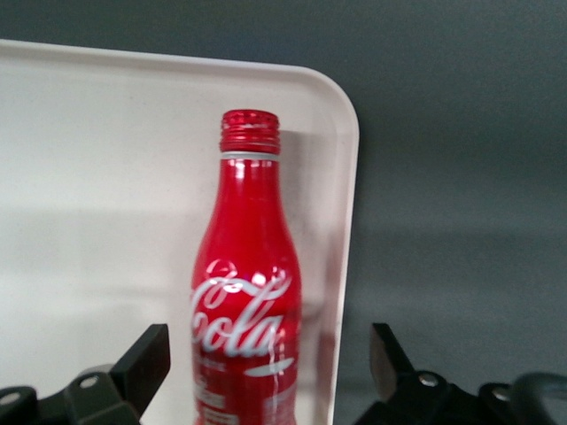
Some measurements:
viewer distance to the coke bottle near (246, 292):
134 mm
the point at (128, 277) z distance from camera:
190 mm
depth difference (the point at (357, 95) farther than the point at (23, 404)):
98 mm
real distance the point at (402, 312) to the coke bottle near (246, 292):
108 mm
